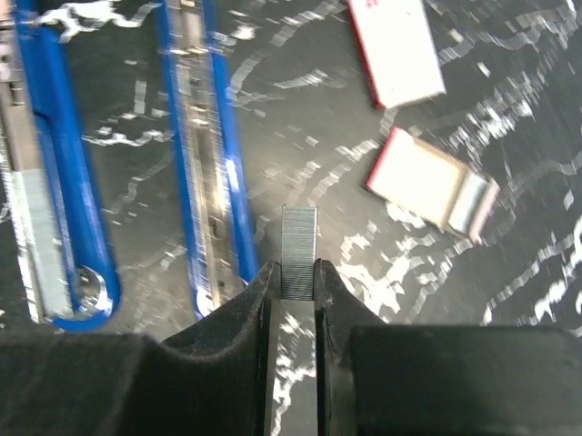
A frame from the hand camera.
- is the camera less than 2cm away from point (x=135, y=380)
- No
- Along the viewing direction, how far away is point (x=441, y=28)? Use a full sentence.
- Looking through the camera, point (x=441, y=28) is about 23.3cm away.
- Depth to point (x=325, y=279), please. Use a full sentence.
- In camera coordinates, point (x=325, y=279) has a depth of 11.7cm.
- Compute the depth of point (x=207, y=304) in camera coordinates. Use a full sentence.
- From the lens, point (x=207, y=304) is about 19.4cm away.
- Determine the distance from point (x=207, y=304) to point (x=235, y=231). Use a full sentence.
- The vector from point (x=207, y=304) to point (x=235, y=231) has a length of 4.3cm.
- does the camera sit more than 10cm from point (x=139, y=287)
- Yes
